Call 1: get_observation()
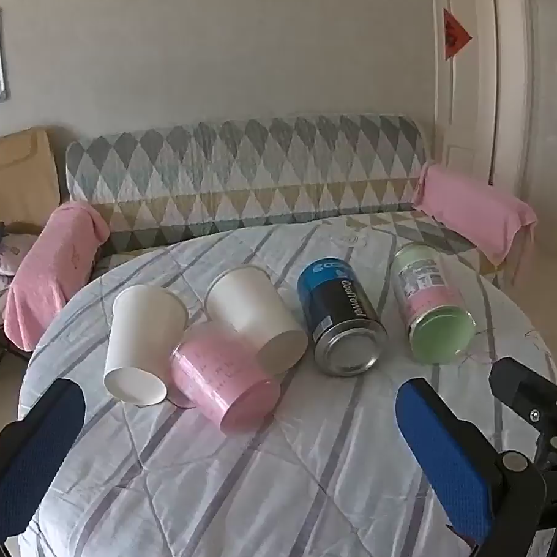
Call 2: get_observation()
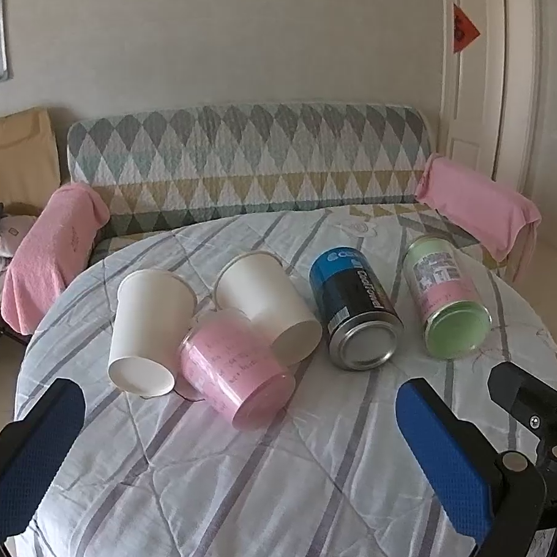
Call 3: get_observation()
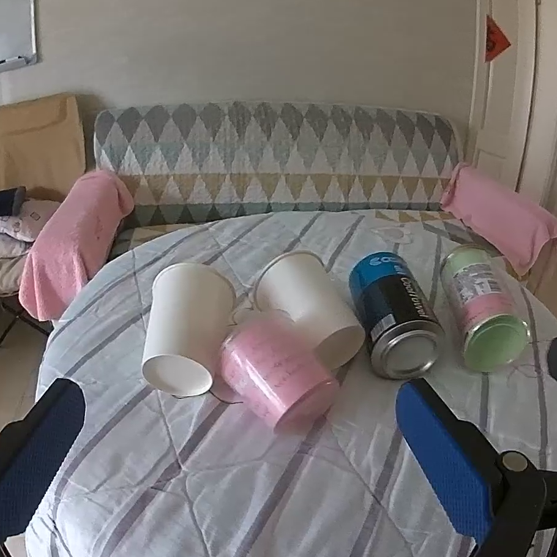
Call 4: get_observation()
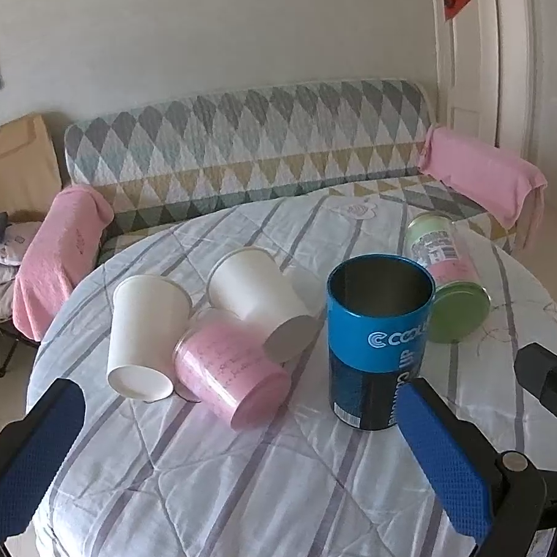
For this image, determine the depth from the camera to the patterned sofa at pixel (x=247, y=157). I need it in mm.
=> 1374
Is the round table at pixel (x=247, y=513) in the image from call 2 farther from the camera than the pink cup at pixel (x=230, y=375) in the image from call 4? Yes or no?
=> no
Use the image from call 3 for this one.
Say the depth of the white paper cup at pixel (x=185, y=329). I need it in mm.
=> 259
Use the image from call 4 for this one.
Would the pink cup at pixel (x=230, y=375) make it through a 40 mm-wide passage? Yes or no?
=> no
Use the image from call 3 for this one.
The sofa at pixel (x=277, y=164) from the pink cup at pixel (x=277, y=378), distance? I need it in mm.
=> 1247
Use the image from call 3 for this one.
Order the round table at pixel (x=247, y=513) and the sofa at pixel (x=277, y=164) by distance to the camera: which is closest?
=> round table
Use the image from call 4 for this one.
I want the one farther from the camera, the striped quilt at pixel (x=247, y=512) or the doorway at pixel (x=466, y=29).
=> doorway
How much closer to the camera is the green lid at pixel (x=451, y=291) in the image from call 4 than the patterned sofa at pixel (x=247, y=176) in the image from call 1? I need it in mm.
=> 1151
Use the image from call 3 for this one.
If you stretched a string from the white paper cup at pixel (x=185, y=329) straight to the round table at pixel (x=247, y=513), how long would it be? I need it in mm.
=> 130
